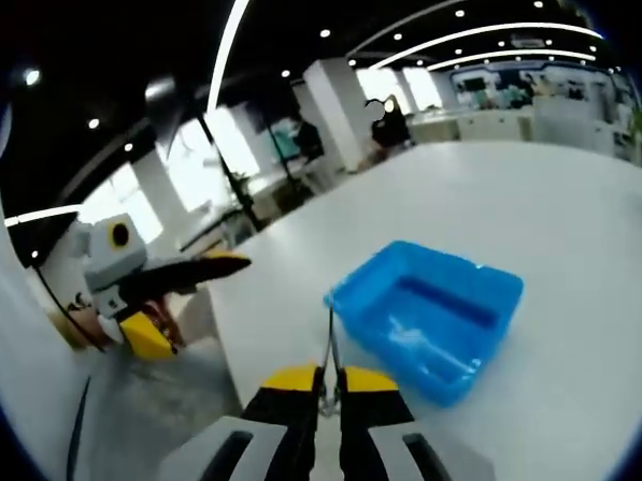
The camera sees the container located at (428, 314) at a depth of 21.7 cm.
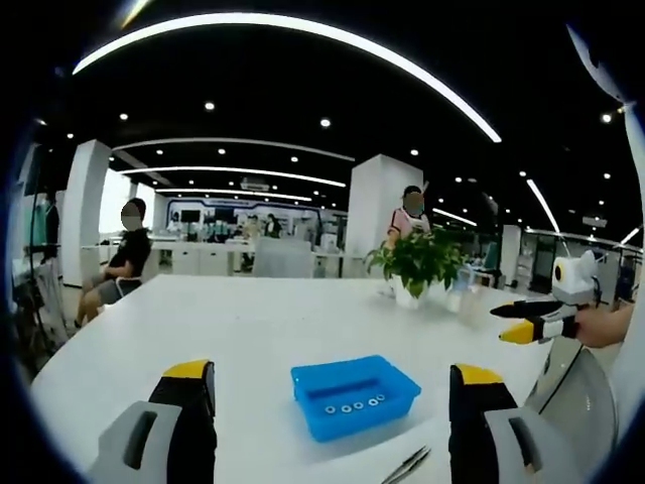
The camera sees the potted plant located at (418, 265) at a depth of 69.7 cm.
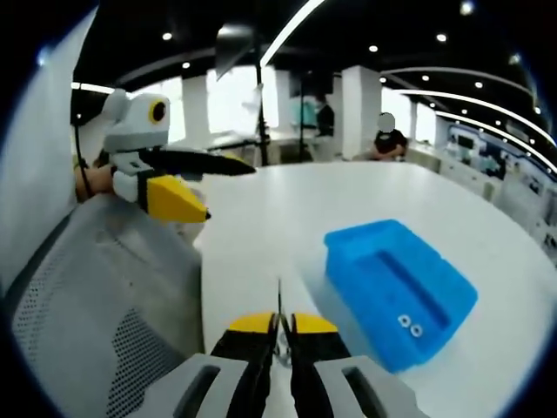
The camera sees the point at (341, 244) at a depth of 21.5 cm.
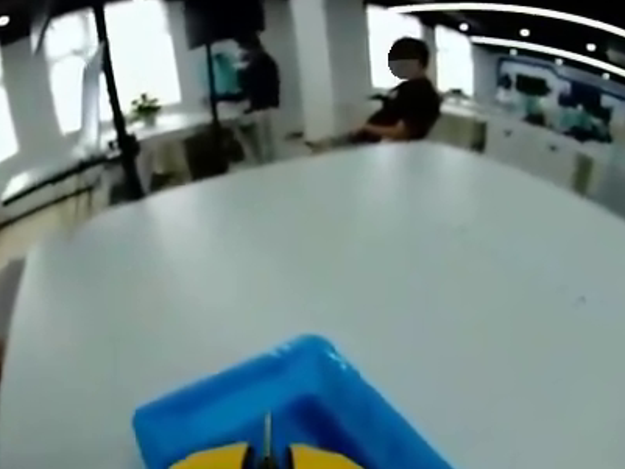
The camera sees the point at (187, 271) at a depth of 36.2 cm.
